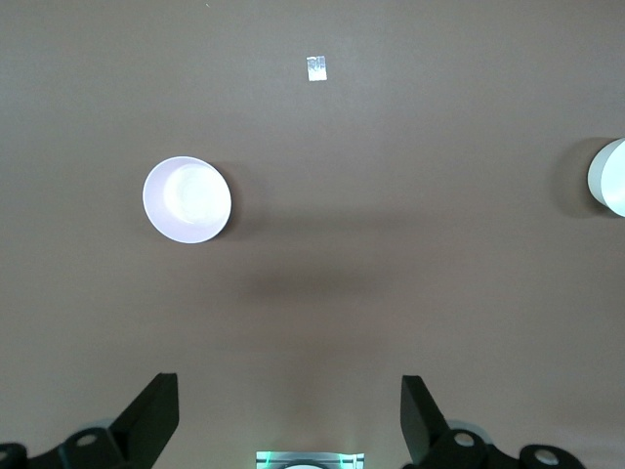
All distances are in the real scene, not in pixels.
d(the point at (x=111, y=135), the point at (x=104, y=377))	40.7 cm
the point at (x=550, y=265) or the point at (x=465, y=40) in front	the point at (x=465, y=40)
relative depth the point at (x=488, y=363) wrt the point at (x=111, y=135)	10.6 cm
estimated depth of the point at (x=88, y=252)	57.9 cm
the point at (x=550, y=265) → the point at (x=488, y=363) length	19.2 cm
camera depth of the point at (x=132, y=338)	62.2 cm
